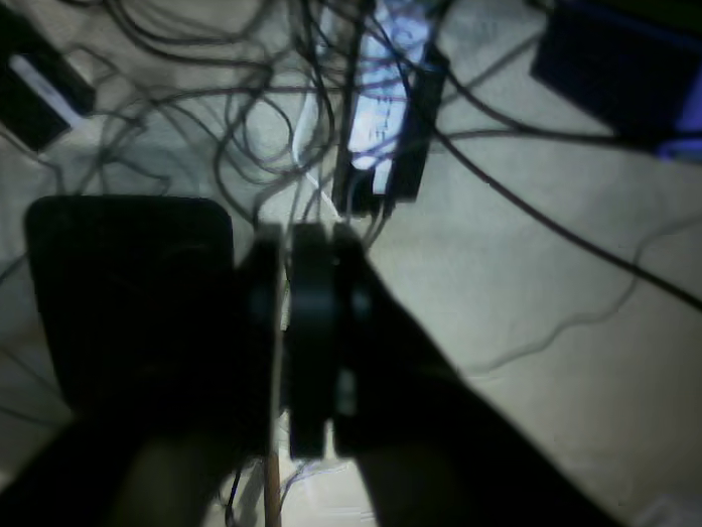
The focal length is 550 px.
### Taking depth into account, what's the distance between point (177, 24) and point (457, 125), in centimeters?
Approximately 28.5 cm.

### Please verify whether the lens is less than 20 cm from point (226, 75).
no

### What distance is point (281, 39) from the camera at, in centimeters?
Roughly 48.2 cm.

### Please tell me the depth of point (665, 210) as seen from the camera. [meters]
0.661 m.

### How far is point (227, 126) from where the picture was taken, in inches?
Close to 20.2 in.

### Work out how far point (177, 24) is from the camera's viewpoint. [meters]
It's roughly 0.465 m from the lens.

